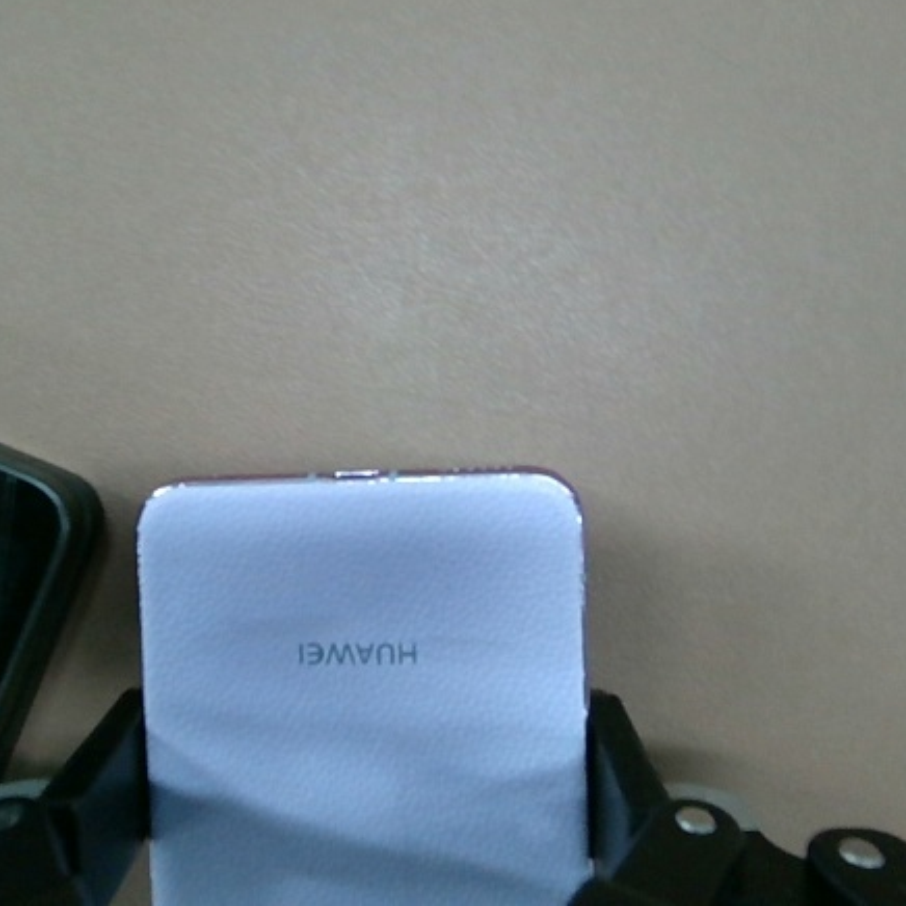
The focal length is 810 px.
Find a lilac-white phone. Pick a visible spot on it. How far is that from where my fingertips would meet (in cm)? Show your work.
Where the fingertips would meet: at (371, 720), depth: about 16.4 cm
Lilac-white phone: at (366, 665), depth: about 12.4 cm
Ahead = object depth - fingertip depth = 12.4 - 16.4 = -4.0 cm
Right of the fingertips: about 0.2 cm
Down from the fingertips: about -2.4 cm
Straight-line distance = sqrt(ahead^2 + right^2 + down^2) = sqrt((-4.0)^2 + 0.2^2 + (-2.4)^2) = 4.7 cm
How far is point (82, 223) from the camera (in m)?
0.145
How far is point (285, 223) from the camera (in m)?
0.146
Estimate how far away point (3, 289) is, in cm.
14.5
